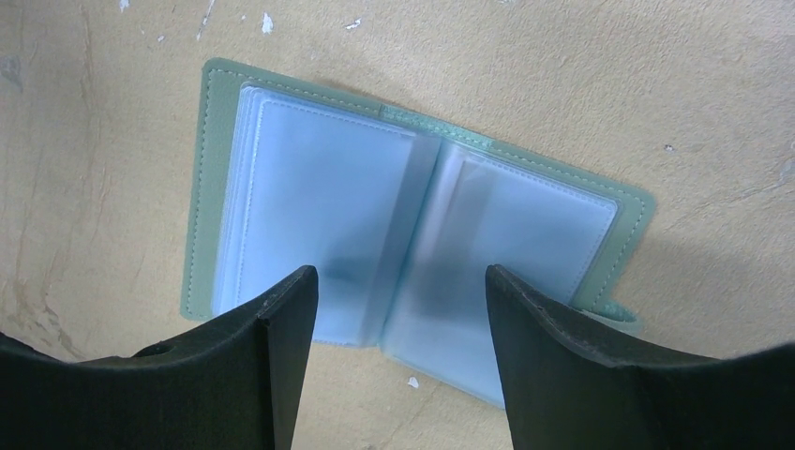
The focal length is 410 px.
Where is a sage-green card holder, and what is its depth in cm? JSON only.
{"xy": [349, 187], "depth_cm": 14.7}
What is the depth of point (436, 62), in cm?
14.4
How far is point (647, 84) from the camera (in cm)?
12.8
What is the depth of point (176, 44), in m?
0.172
